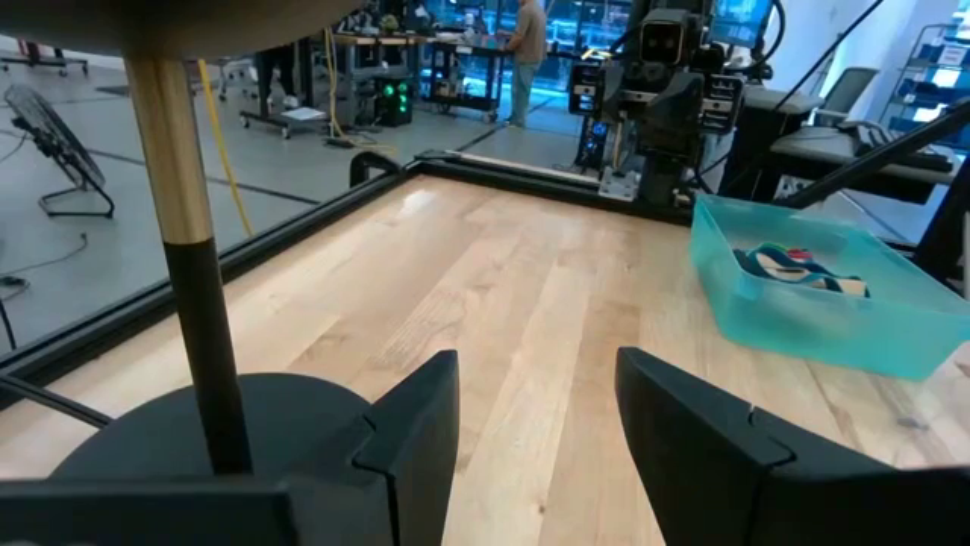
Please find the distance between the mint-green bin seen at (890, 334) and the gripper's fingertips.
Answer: 16.4 inches
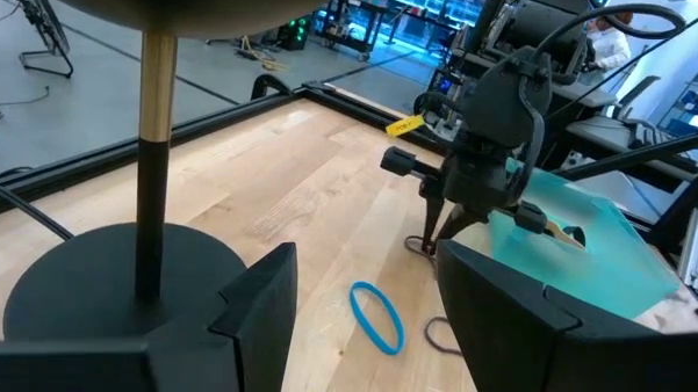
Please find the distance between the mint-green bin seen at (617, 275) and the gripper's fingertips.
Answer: 17.1 inches
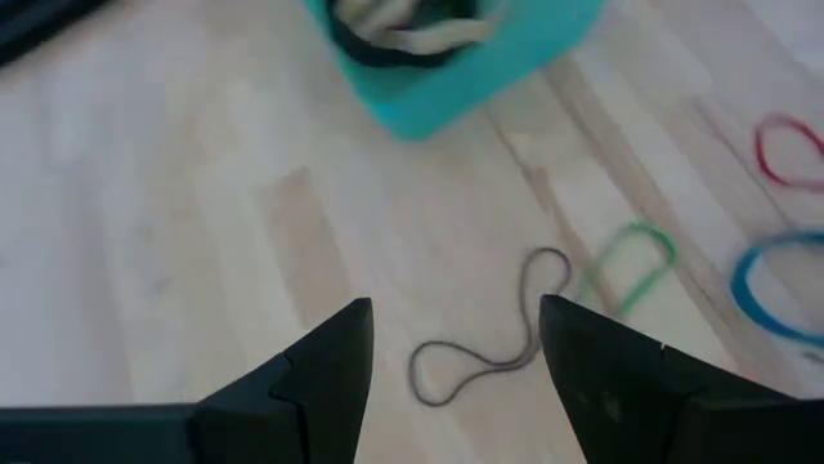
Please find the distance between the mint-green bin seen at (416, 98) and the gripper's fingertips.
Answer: 7.2 inches
